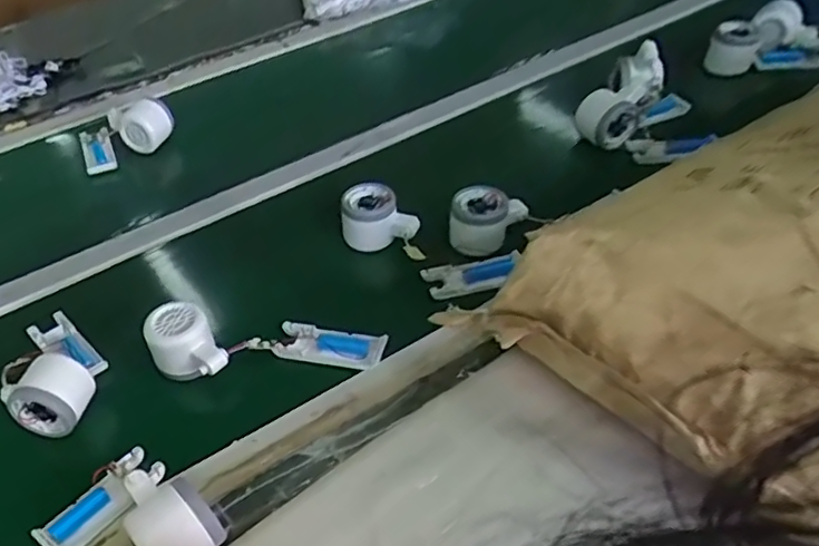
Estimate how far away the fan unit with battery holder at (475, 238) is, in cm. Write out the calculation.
Edges: (490, 186), (440, 300)
True size ≈ 12.7 cm
Size in pixels = √((490 - 440)² + (300 - 186)²) = 124 px
Focal length ≈ 660 px
Distance from the camera = focal length · true size / size in pixels = 660 · 12.7 / 124 = 67.6 cm
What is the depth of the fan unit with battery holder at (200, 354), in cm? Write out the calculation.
Edges: (144, 338), (388, 338)
True size ≈ 22.6 cm
Size in pixels = 388 - 144 = 244 px
Distance from the camera = focal length · true size / size in pixels = 660 · 22.6 / 244 = 61.1 cm
